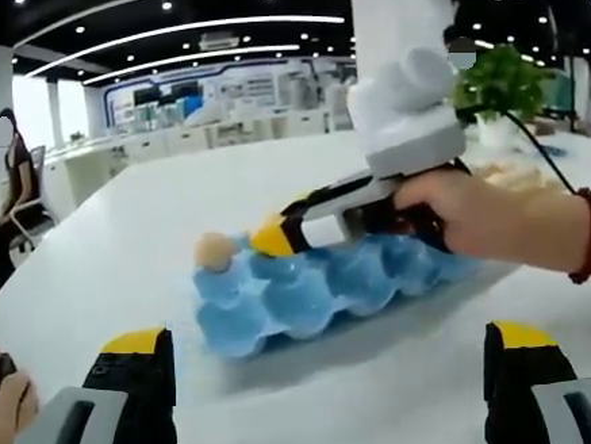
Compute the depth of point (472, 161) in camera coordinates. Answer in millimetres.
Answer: Approximately 617 mm.
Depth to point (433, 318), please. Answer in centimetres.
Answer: The camera is 20.1 cm from point (433, 318).
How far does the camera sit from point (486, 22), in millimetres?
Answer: I'd estimate 3536 mm.
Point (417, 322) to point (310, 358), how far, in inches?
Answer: Somewhere around 3.4 in.
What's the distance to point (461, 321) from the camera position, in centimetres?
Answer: I'd estimate 19.1 cm.
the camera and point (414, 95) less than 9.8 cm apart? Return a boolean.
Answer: false
